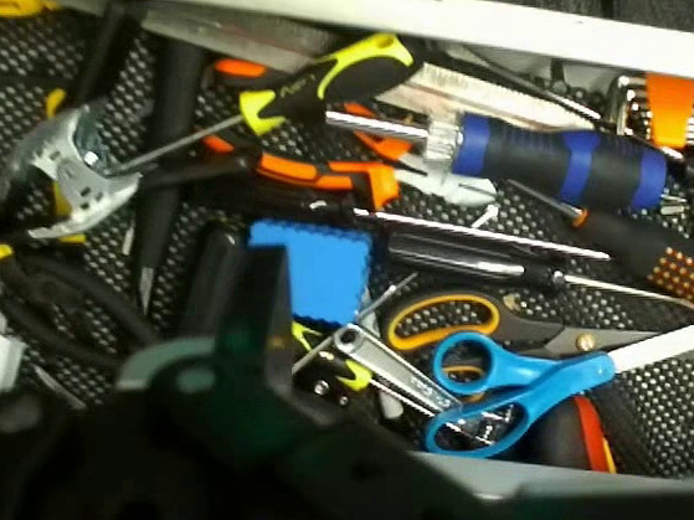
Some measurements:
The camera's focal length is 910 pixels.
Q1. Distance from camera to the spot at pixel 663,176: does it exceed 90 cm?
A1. No.

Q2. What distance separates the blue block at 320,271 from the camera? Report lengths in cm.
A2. 52.1 cm.

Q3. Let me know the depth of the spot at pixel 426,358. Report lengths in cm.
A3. 55.8 cm.

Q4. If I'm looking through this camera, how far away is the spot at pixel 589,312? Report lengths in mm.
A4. 557 mm.

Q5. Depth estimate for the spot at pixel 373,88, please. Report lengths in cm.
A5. 49.6 cm.

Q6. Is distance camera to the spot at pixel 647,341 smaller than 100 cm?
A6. Yes.

